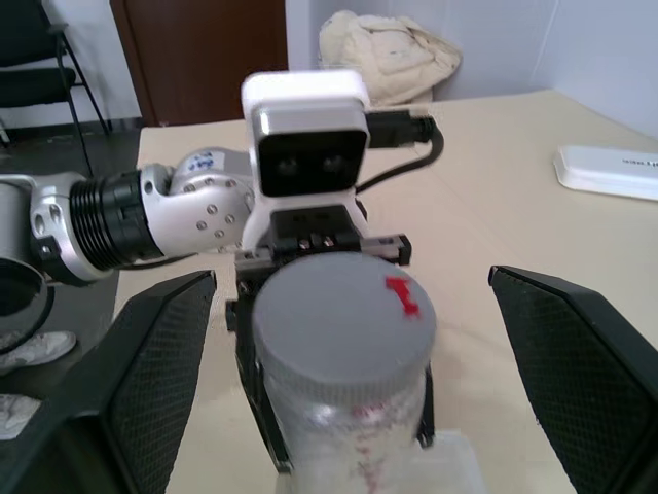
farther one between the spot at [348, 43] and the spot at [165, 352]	the spot at [348, 43]
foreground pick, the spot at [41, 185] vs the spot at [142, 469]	the spot at [142, 469]
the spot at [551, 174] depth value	23 in
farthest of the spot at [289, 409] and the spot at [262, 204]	the spot at [262, 204]
